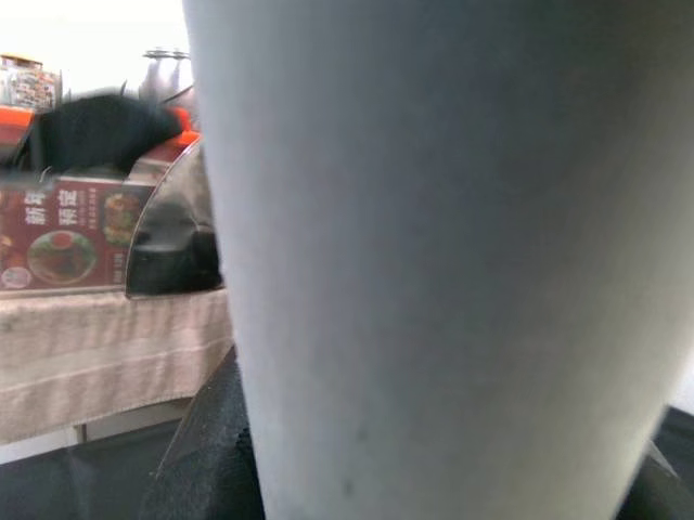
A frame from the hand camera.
Input: Work out how far the leg at column 433, row 271 is from the camera's viewpoint.
Output: 4.7 cm
Input: At what distance from the camera does the spot at column 283, row 184 appear?
Output: 4.8 cm
Input: What's the straight distance from the spot at column 333, row 59 over to the leg at column 433, row 271?
Output: 2.3 cm
Input: Let me know the depth of the spot at column 337, row 333.
Output: 5.1 cm
Input: the spot at column 423, row 320 further than 6.7 cm from cam
Yes or no?
Output: no
Input: Give me the range from the camera to the spot at column 378, row 190.
Output: 4.4 cm
